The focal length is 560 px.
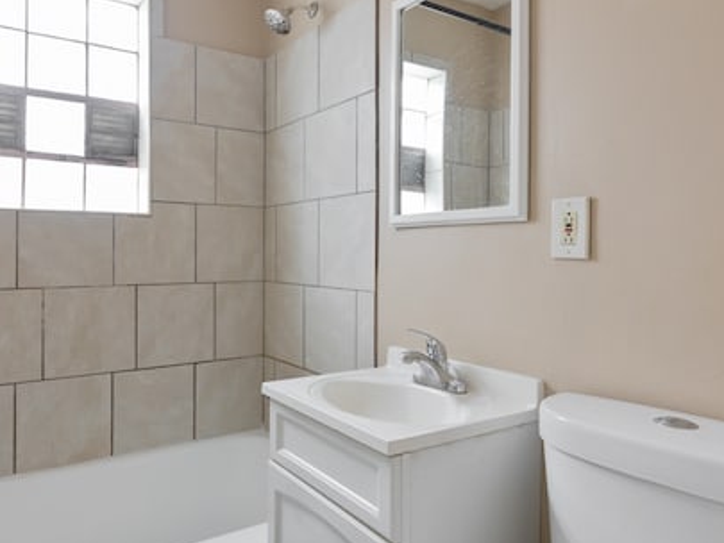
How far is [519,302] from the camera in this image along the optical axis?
4.50ft

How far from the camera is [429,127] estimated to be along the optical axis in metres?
1.63

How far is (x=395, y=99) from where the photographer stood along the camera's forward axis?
1.72 m

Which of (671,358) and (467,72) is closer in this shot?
(671,358)

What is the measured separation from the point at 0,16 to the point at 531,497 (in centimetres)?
224

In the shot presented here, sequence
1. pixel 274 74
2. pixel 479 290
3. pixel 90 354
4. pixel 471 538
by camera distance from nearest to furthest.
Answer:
pixel 471 538 → pixel 479 290 → pixel 90 354 → pixel 274 74

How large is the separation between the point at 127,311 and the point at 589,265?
1529mm

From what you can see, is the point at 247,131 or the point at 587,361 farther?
the point at 247,131

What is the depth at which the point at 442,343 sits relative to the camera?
1551 mm

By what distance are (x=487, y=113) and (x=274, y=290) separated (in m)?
1.15

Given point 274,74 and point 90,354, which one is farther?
point 274,74

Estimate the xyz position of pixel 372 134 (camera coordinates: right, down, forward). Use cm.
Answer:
(2, -43, 181)

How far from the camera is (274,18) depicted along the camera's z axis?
200 cm

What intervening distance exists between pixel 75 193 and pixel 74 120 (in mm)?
273

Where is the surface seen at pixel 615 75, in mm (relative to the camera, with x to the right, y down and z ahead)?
(494, -385, 1219)

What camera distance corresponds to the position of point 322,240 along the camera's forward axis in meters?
2.01

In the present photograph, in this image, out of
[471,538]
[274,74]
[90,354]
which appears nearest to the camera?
[471,538]

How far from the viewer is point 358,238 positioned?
1846mm

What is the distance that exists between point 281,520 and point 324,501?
21 centimetres

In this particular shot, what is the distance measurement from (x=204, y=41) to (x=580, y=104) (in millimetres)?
1522

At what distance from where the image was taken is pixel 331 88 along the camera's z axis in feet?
6.50

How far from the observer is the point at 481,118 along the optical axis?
1.48 metres

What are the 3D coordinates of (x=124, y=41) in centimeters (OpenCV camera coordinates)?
(-94, -90, 214)
